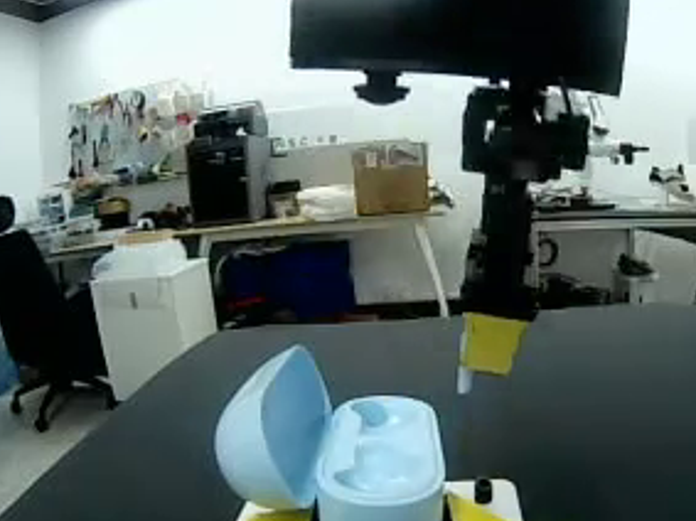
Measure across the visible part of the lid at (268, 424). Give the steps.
Physical size ≈ 2.2 cm
Opposite edges: (220, 415), (322, 434)
Apparent size = sqrt((322 - 220)^2 + (434 - 415)^2) = 104 px
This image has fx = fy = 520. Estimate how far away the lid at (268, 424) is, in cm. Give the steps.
Depth = focal length * physical size / apparent size = 520 * 2.2 / 104 = 11.0 cm
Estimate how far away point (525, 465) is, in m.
0.324
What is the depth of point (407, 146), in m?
2.380
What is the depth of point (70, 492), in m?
0.305
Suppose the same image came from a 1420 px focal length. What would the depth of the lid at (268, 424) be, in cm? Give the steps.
Depth = focal length * physical size / apparent size = 1420 * 2.2 / 104 = 30.0 cm
